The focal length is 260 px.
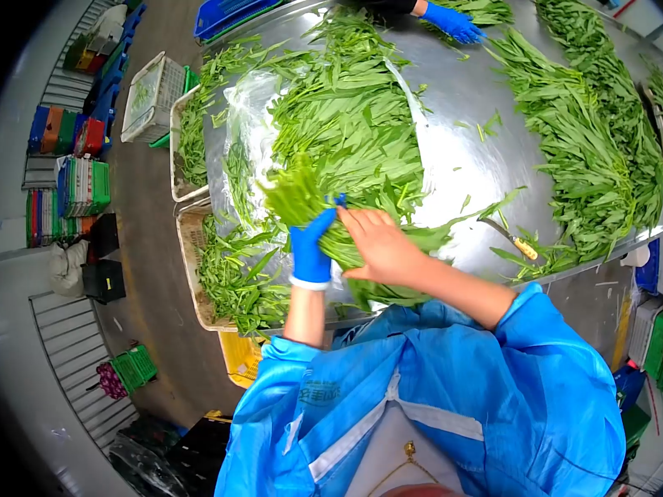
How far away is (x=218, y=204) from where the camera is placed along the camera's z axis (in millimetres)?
739

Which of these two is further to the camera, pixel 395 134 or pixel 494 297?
pixel 395 134

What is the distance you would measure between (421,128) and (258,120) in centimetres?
45.9

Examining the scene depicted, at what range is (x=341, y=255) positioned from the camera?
0.403m

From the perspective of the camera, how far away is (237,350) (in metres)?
1.412

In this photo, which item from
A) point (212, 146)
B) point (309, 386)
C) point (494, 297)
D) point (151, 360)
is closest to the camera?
point (309, 386)

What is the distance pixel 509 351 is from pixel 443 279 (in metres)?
0.138

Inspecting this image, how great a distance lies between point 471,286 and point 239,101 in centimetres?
81.1

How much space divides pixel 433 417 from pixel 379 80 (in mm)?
692

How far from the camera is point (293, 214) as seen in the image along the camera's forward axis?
343mm

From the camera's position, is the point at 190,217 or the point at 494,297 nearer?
the point at 494,297

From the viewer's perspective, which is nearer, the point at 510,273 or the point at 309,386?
the point at 309,386

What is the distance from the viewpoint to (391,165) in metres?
0.566

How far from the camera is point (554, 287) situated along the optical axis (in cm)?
106.2

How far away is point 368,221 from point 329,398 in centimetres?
25.8

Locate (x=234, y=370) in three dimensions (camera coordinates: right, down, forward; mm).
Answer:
(-626, 766, 1395)

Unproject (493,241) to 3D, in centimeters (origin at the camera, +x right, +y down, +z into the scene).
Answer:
(41.2, -2.0, 55.4)

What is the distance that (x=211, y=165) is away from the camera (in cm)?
72.6

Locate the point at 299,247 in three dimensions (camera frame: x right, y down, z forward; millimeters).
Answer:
(-48, -1, 379)

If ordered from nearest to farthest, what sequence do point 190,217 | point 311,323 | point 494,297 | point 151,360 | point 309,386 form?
point 309,386, point 494,297, point 311,323, point 190,217, point 151,360

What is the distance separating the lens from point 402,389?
0.207 m

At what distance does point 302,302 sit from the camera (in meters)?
0.392

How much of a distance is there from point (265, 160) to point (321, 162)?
195mm
